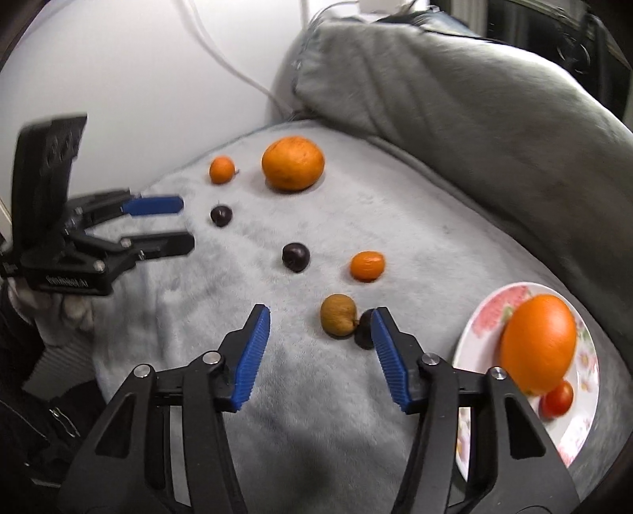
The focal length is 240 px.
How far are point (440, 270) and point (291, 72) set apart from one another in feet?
1.36

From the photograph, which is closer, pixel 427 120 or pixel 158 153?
pixel 427 120

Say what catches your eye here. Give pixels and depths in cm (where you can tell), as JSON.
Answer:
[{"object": "flowered plate", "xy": [474, 328], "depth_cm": 13.5}, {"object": "red tomato", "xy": [557, 399]}, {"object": "dark fruit", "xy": [364, 334], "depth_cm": 15.7}, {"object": "brown fruit", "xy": [337, 320], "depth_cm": 16.0}]

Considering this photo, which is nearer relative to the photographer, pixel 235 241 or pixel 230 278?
pixel 230 278

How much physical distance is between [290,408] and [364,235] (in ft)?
0.54

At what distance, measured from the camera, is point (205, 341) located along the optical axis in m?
0.17

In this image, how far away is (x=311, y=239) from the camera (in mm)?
231

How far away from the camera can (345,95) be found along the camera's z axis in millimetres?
326

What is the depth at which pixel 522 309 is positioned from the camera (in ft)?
0.41

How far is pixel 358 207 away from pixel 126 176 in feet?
1.17

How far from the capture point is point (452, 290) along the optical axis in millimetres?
186

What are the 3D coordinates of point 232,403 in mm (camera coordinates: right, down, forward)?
(-26, 47, 61)

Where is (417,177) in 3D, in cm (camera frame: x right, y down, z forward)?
(12.8, -9.4, 28.8)

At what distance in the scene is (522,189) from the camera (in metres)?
0.18

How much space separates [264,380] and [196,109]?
0.39 m

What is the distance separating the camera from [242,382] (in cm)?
7.0

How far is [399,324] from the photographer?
0.17 meters
